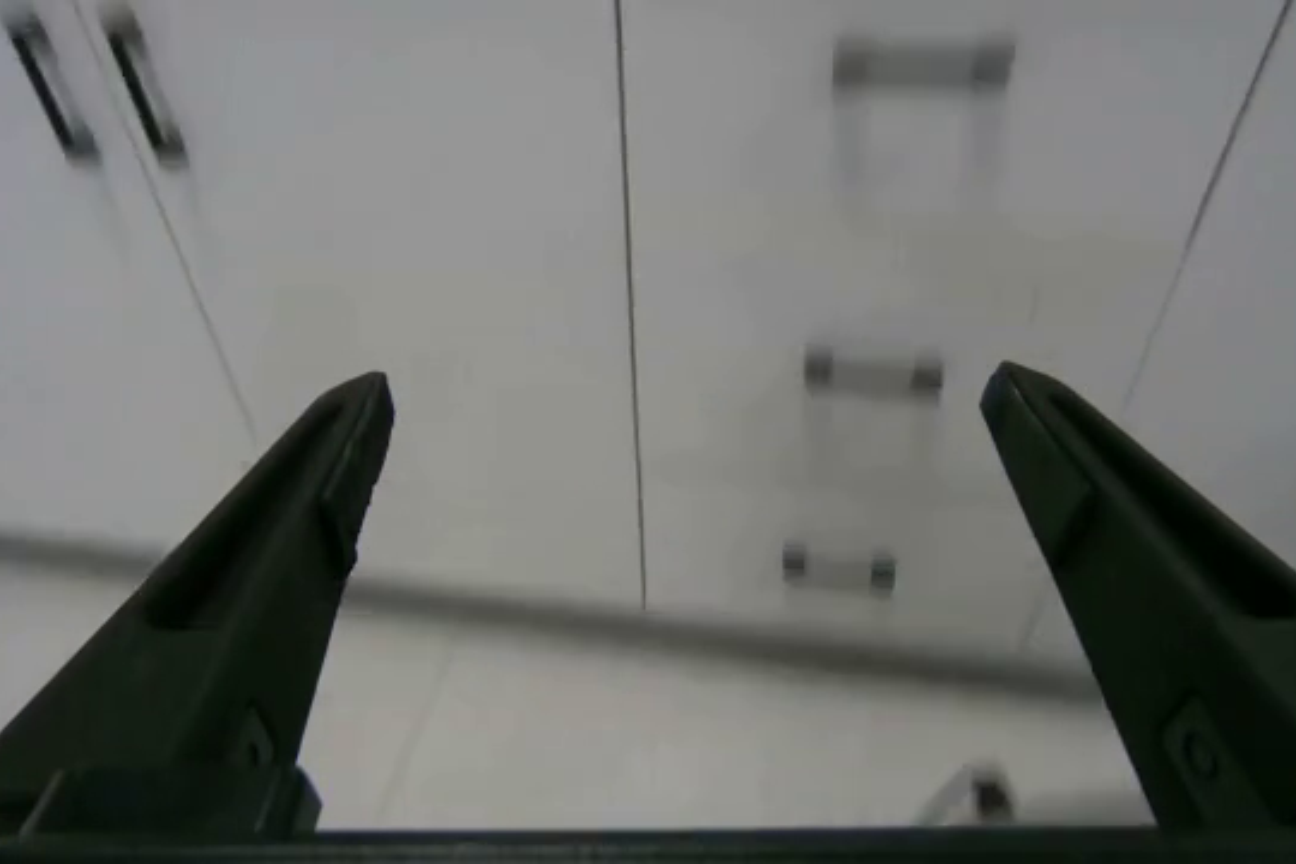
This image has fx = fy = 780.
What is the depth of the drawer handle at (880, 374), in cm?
58.4
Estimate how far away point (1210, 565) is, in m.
0.088
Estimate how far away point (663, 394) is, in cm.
64.4
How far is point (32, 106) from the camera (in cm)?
60.5
